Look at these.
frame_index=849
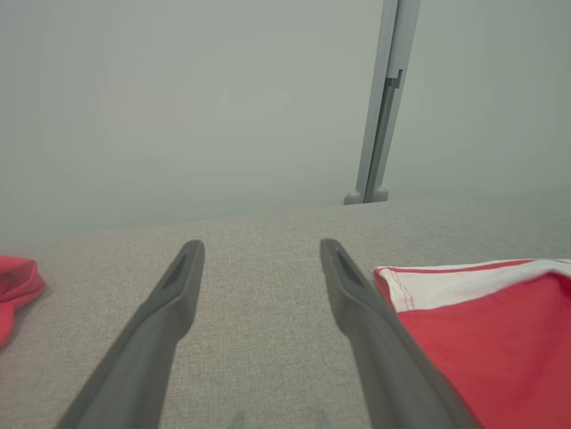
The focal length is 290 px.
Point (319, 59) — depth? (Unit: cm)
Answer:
56.2 cm
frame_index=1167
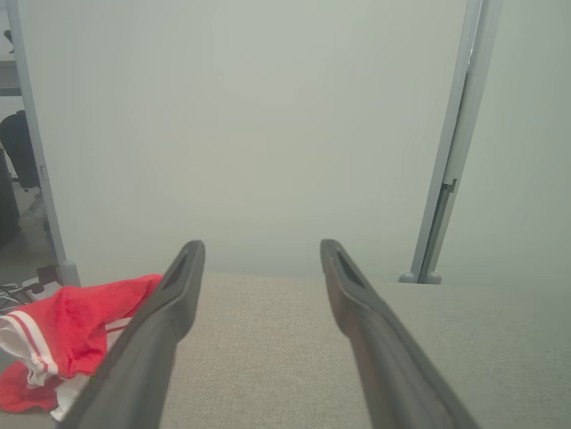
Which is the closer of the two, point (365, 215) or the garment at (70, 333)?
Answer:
the garment at (70, 333)
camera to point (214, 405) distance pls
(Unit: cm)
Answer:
26.2 cm
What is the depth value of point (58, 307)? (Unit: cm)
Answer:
26.6 cm
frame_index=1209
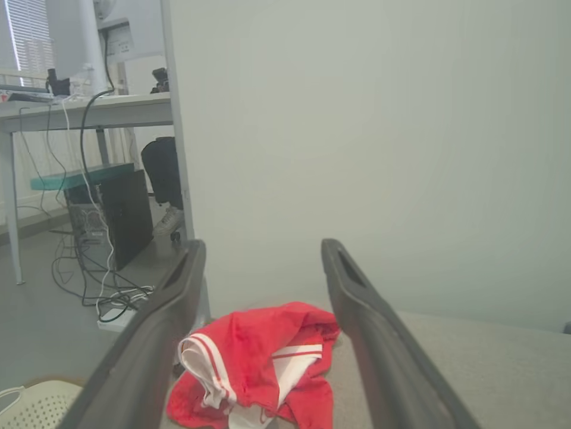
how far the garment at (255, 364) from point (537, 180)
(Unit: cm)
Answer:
66.2 cm
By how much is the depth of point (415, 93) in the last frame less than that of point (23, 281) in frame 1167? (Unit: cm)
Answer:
46.5 cm
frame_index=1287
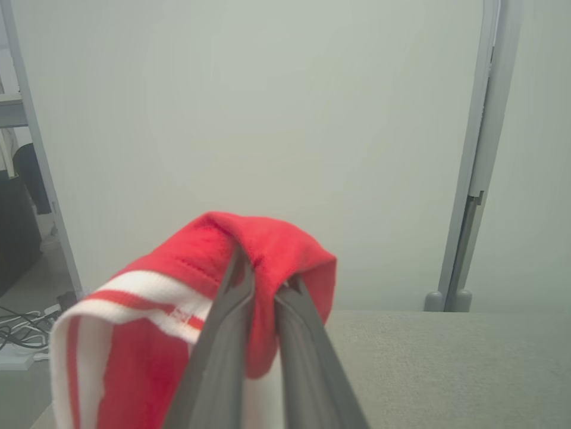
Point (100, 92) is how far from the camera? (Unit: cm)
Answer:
61.2 cm
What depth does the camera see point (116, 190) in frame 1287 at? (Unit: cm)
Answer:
67.9 cm
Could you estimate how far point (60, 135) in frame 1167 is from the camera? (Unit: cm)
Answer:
66.1 cm
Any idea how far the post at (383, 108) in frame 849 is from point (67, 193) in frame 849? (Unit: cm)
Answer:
68.5 cm
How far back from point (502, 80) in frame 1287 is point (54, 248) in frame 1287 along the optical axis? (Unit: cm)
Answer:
107.7 cm
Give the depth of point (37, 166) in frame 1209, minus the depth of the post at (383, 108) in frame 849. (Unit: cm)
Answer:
138.6 cm
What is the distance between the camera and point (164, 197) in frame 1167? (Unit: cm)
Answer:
72.5 cm
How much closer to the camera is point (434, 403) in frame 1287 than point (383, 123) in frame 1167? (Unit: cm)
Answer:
38.9 cm
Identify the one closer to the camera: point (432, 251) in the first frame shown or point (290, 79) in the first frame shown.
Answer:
point (432, 251) in the first frame shown
